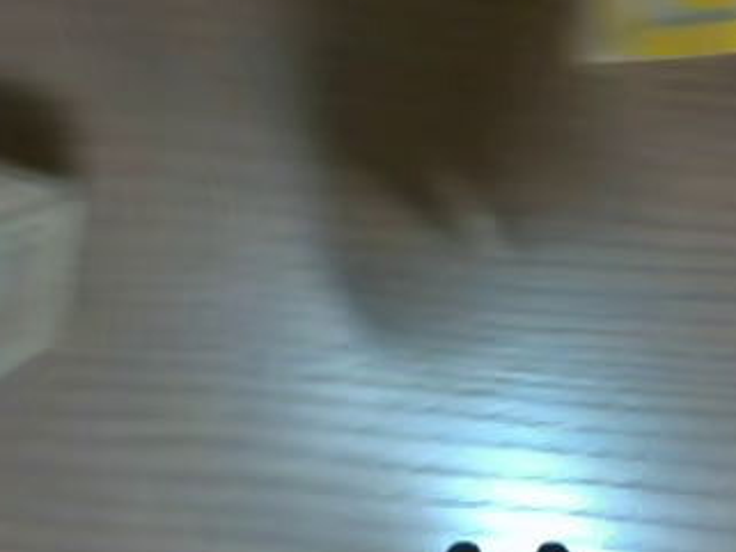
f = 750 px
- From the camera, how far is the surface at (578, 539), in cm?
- Roughly 15.0 cm
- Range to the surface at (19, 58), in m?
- Roughly 0.141 m
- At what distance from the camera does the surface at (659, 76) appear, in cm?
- Roughly 12.5 cm
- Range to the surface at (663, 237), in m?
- Roughly 0.132 m
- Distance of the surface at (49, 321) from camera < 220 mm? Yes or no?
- Yes
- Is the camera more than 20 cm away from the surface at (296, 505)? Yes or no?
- No
